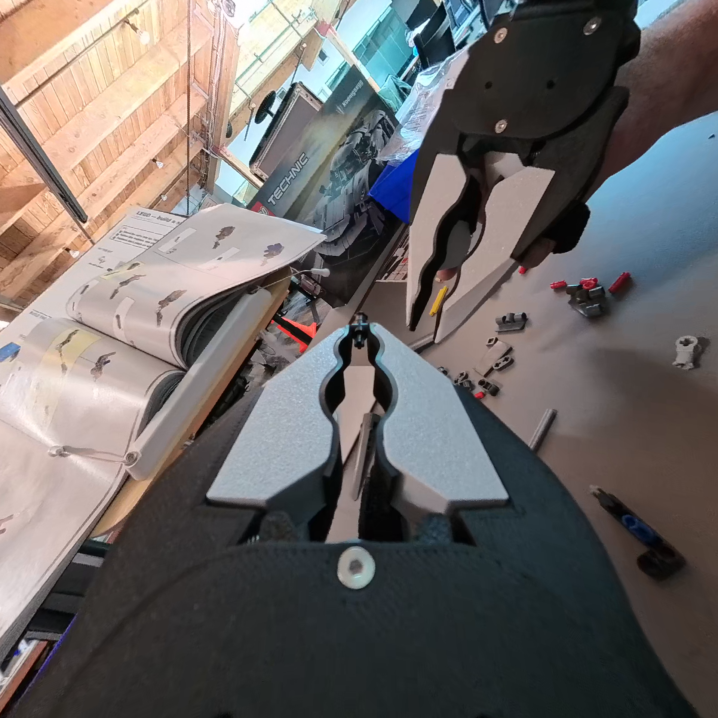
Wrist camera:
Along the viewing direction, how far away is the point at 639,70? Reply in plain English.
The point at 639,70 is at a depth of 147 millimeters.

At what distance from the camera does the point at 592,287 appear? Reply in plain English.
The point at 592,287 appears at a camera distance of 211 millimeters.

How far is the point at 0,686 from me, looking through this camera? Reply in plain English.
The range from the camera to the point at 0,686 is 1229 millimeters.

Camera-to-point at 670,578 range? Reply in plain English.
From the viewpoint of this photo, the point at 670,578 is 119 millimeters away.

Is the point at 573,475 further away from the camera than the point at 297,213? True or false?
false

